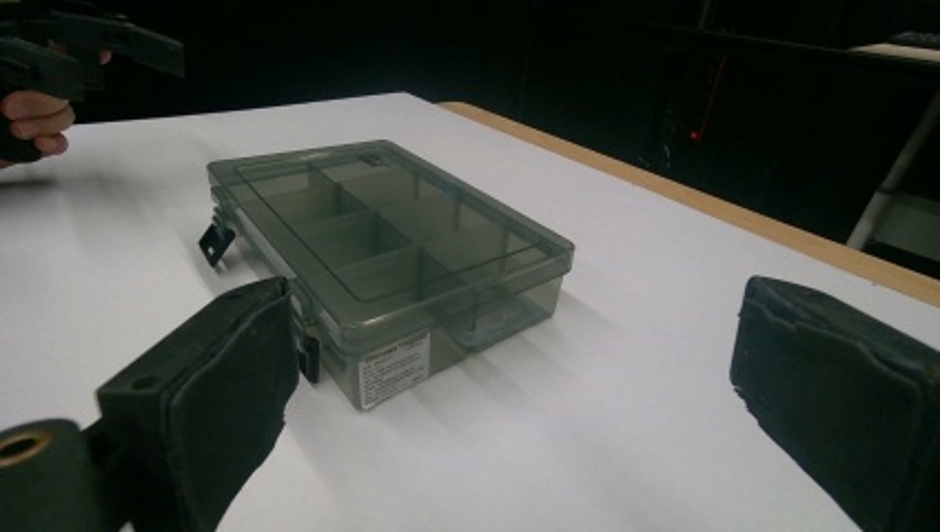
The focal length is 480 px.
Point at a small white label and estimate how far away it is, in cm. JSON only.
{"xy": [393, 371], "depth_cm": 21.0}
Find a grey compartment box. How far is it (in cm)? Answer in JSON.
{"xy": [433, 244], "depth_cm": 25.6}
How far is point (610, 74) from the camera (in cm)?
157.2
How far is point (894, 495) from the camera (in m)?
0.061
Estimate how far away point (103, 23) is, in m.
0.334
